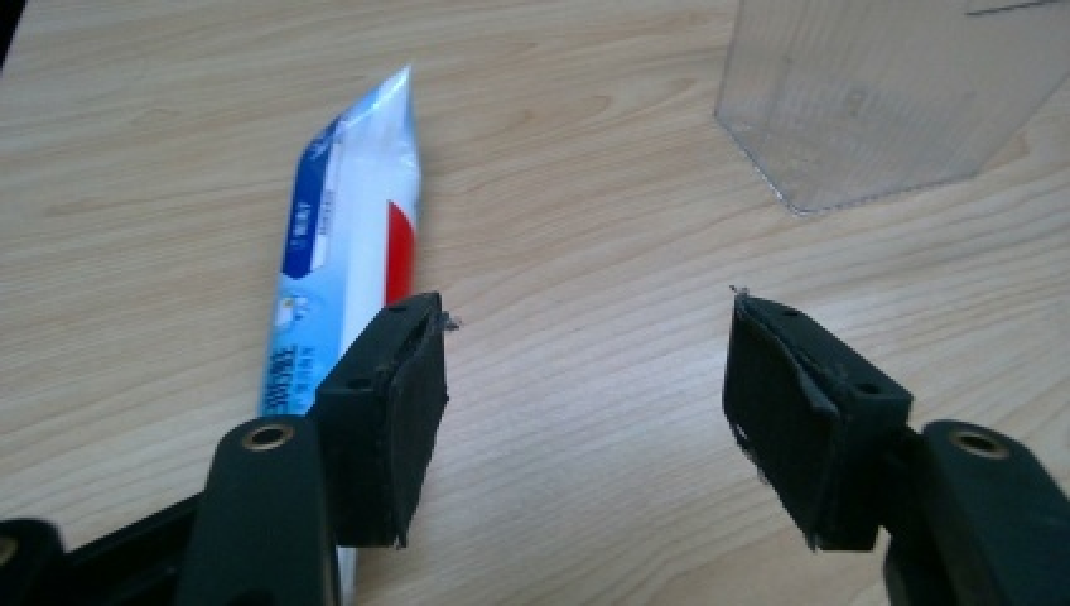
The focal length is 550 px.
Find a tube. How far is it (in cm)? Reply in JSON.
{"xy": [341, 266], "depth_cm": 17.0}
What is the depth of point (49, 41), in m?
0.31
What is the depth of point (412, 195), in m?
0.21
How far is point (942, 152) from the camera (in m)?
0.23
